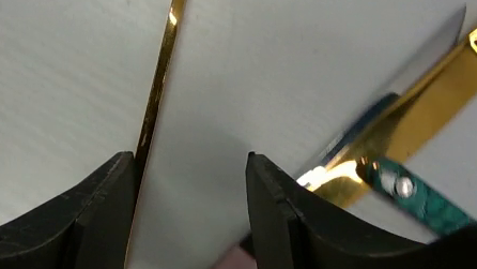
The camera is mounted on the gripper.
Q1. Would taping a card over the right half of the image leave the teal handle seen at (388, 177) mostly uncovered? Answer in JSON.
A1. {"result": "no"}

Q2. Which of the image's two halves, left or right, should you print if you want the teal handle in the print? Answer in JSON.
A2. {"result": "right"}

